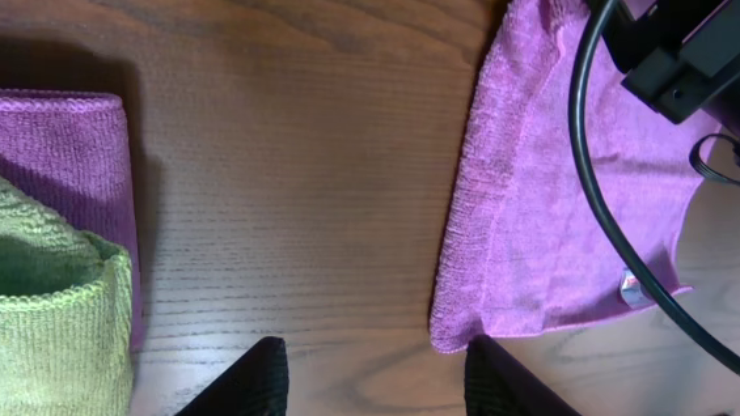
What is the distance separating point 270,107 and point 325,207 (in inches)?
2.50

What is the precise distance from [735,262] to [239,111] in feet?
1.702

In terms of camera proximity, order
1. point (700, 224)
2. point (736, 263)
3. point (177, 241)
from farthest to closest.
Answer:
1. point (736, 263)
2. point (700, 224)
3. point (177, 241)

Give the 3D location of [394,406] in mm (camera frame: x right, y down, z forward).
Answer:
(18, 147, 314)

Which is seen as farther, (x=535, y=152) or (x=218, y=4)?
(x=535, y=152)

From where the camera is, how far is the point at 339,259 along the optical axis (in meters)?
0.259

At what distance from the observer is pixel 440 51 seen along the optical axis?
24.5cm

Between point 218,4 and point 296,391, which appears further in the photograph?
point 296,391

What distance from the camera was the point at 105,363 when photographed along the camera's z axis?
168 mm

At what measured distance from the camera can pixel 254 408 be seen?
3.05 inches

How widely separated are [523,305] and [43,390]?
293 mm

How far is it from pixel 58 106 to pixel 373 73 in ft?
0.478

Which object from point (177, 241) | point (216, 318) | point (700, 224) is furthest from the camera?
point (700, 224)

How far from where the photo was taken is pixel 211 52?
19.9cm

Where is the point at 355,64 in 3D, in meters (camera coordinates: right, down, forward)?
(-0.008, -0.077, 0.228)

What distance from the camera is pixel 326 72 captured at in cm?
22.3

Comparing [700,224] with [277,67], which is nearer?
[277,67]

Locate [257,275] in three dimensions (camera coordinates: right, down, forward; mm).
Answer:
(-64, 38, 242)

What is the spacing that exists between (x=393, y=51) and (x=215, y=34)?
9.3cm

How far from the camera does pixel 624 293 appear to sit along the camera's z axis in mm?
382

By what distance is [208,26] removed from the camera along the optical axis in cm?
19.6

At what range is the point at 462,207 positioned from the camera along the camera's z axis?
0.281 metres

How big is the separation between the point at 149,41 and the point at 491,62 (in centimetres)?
18.5
